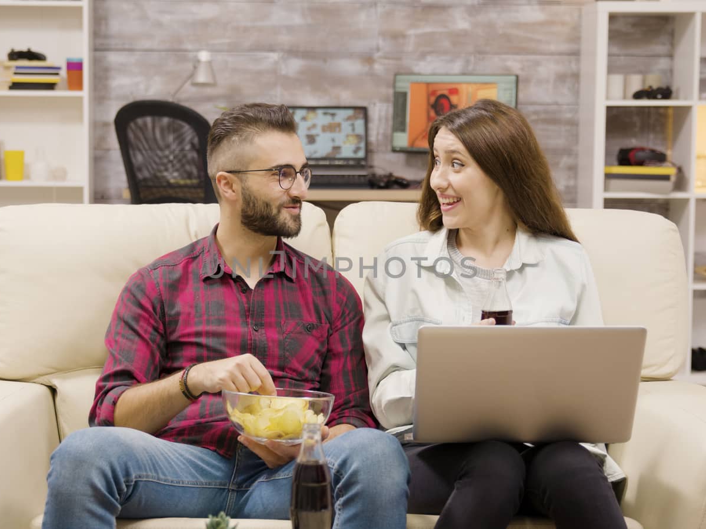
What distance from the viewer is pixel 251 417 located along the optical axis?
1319mm

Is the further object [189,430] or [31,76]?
[31,76]

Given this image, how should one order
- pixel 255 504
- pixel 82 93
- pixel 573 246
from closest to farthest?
pixel 255 504 → pixel 573 246 → pixel 82 93

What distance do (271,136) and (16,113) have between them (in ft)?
9.50

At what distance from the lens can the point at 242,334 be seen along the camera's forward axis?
5.74 feet

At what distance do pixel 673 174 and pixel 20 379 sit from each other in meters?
3.24

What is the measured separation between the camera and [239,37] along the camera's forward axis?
173 inches

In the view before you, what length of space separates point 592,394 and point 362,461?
1.28 ft

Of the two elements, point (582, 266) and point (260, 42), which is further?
point (260, 42)

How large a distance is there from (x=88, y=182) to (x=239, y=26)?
1.12 metres

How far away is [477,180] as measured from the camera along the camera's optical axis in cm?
182

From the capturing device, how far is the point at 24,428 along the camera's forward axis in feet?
5.39

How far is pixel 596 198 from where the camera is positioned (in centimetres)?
414

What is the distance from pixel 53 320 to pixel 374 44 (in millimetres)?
3003

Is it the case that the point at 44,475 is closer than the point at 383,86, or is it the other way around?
the point at 44,475

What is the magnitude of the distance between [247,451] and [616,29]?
3588 mm

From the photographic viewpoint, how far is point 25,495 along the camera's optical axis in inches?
61.9

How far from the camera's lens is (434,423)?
4.67ft

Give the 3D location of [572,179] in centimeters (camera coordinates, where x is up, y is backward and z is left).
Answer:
(45, -456, -116)

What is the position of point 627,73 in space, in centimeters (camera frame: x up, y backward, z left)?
(99, -446, -142)

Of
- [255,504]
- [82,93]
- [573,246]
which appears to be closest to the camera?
[255,504]

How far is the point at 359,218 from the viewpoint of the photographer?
2.02 m

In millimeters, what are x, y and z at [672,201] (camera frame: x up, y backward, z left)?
(317, -4370, -1616)
